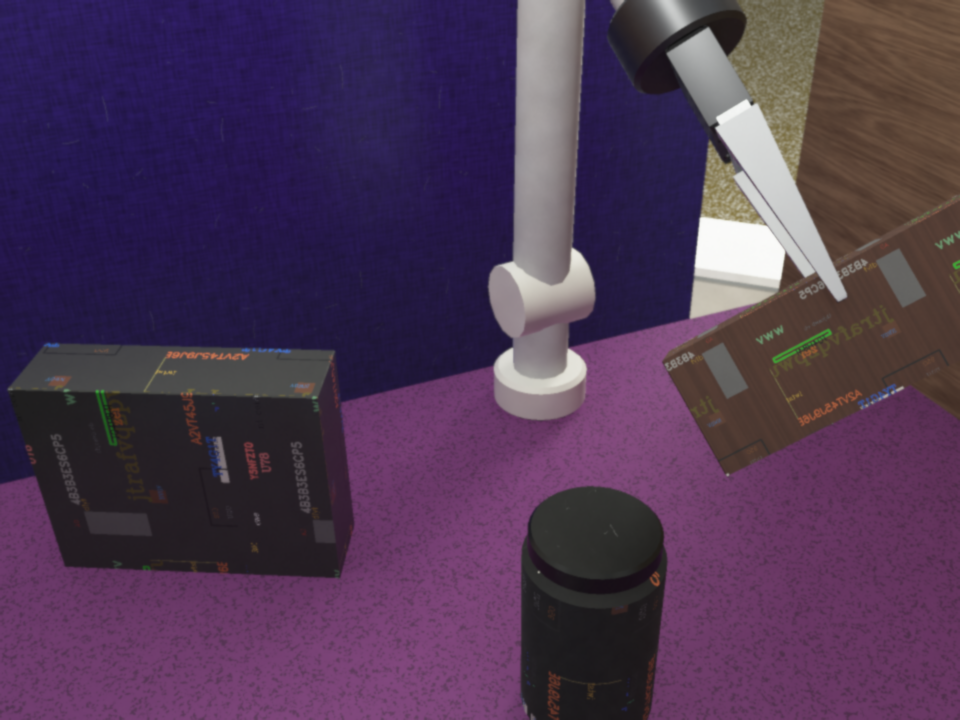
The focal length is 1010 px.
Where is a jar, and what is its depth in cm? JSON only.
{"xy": [591, 606], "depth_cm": 53.5}
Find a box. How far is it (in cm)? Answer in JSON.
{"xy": [190, 457], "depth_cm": 67.7}
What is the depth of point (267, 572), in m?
0.73
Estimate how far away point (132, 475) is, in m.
0.69
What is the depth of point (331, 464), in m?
0.69
